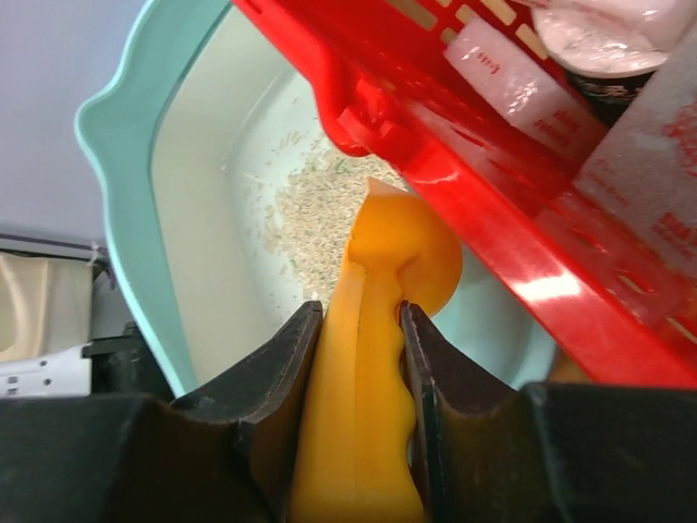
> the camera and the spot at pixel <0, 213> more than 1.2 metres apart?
no
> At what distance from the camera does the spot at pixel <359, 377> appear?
Approximately 10.2 centimetres.
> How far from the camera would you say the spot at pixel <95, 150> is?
Somewhere near 47.0 centimetres.
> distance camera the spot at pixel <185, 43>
Somewhere near 48.7 centimetres.
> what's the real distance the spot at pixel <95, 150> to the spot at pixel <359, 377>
46.9 centimetres
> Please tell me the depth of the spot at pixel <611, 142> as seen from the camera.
I'd estimate 20.1 centimetres.
